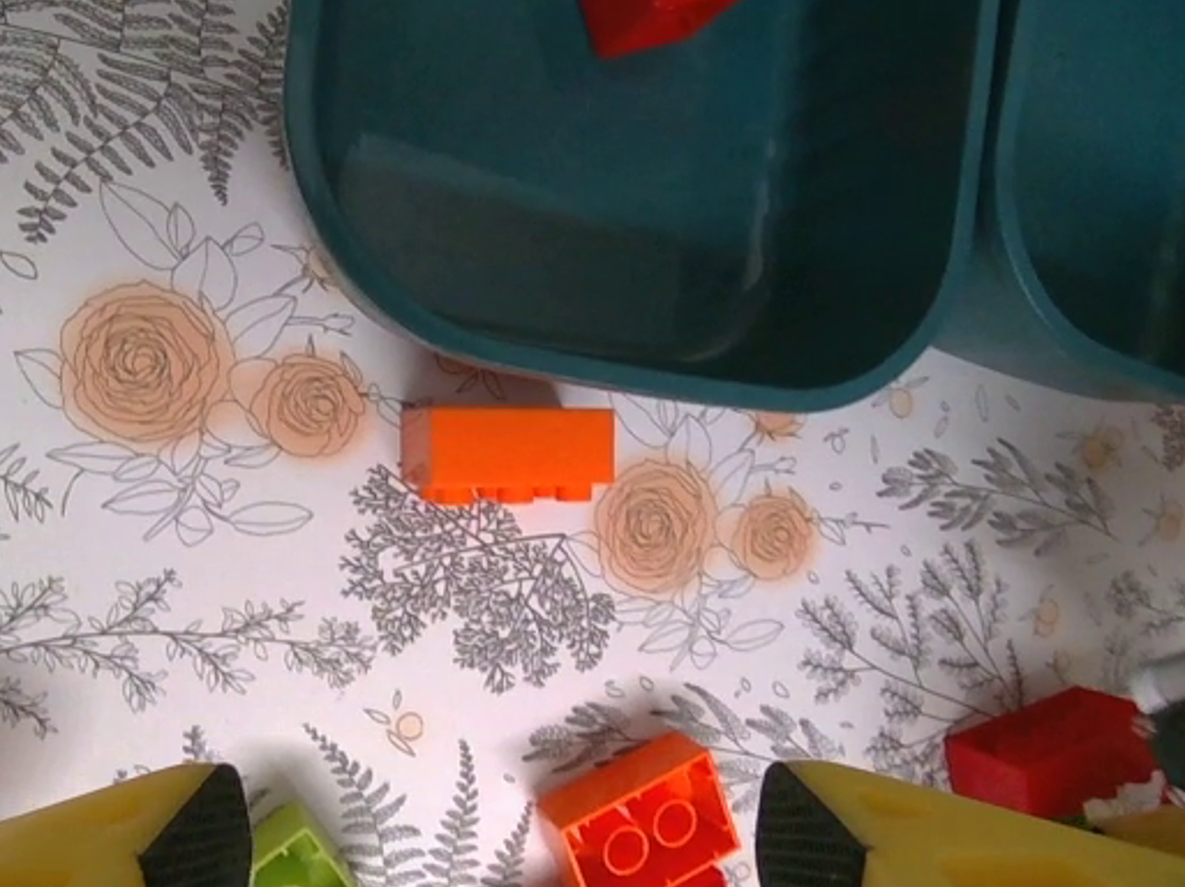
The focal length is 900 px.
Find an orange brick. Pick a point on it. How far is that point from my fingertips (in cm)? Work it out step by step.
Where the fingertips would meet: pixel (503, 804), depth ≈ 9.4 cm
Orange brick: pixel (641, 828), depth ≈ 24.7 cm
Forward = object depth - fingertip depth = 24.7 - 9.4 = 15.3 cm
Right of the fingertips ≈ 4.1 cm
Down from the fingertips ≈ 6.3 cm
Total distance = sqrt(forward^2 + right^2 + down^2) = sqrt(15.3^2 + 4.1^2 + 6.3^2) = 17.0 cm
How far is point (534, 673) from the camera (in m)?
0.256
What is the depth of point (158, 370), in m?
0.222
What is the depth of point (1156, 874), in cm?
6.5
